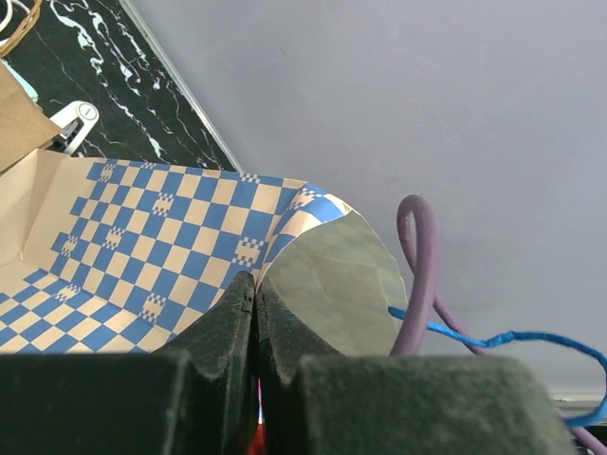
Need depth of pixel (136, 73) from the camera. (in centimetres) 54.8 centimetres or so.
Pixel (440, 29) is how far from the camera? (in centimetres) I'd estimate 49.8 centimetres.
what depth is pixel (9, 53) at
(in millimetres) I'd estimate 413 millimetres.
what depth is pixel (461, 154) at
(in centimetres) Close to 56.5 centimetres.
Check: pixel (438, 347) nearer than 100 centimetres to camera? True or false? True
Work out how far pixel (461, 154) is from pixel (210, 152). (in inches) Roughly 14.1 inches.
